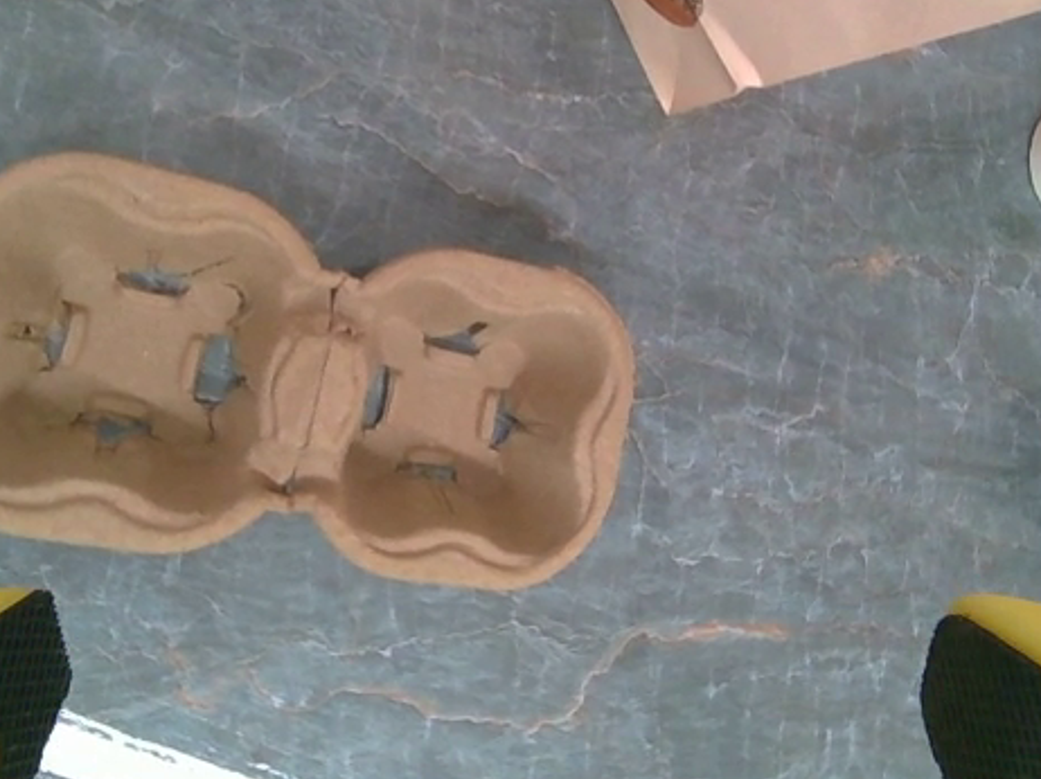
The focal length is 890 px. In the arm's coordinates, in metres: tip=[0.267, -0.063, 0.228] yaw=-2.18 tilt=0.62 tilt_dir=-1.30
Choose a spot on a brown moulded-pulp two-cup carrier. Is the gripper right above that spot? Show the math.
Brown moulded-pulp two-cup carrier: pixel (269, 372)
Spot straight below the gripper: (247, 433)
Offset right in the image ≈ 0.006 m
Offset up in the image ≈ 0.019 m
Image right, in the arm's axes = (cos(yaw), sin(yaw)) = (cos(-2.18), sin(-2.18)) = (-0.572, -0.820)
Image up, in the arm's axes = (-sin(yaw), cos(yaw)) = (0.820, -0.572)
Move = offset right × image right + offset up × image up = 0.006 × (-0.572, -0.820) + 0.019 × (0.820, -0.572) = (0.012, -0.016) m
Goal = tip + move = (0.267, -0.063) + (0.012, -0.016) = (0.279, -0.079) m
Distance to move = √(0.012² + (-0.016)²) = 0.02000 m
Lined up (within 0.02 m)? 0.02000 ≥ 0.02, so no
